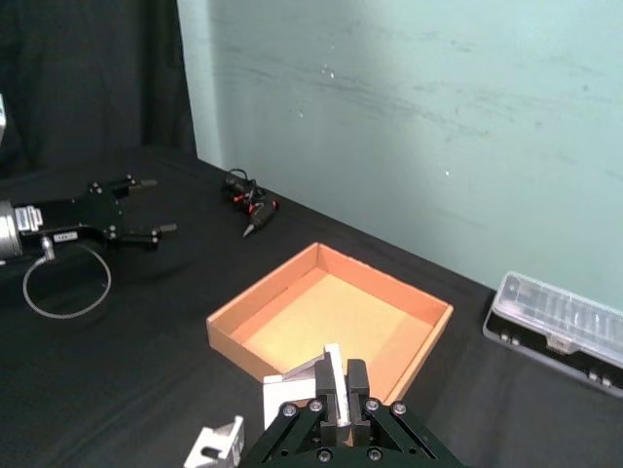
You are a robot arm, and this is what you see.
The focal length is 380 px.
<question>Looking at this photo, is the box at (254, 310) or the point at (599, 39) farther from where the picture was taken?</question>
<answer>the point at (599, 39)</answer>
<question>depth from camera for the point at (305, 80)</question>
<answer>36.8 in</answer>
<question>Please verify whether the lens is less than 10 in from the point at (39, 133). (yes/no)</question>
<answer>no</answer>
